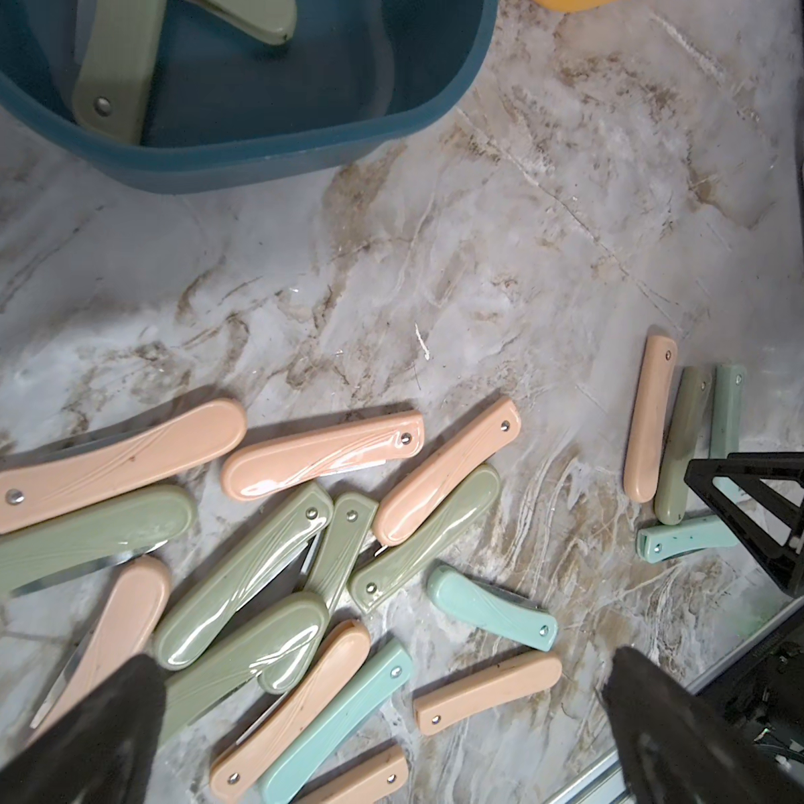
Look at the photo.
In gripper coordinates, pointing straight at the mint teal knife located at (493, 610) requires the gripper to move down.
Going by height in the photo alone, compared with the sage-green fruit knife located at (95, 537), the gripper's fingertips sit lower.
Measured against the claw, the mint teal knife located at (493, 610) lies right.
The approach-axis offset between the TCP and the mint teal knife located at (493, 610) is 120 millimetres.
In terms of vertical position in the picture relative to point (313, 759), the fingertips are further up.
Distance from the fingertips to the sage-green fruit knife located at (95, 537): 143 millimetres.
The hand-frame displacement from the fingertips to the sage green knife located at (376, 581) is 4 millimetres left, 85 millimetres down and 107 millimetres forward.
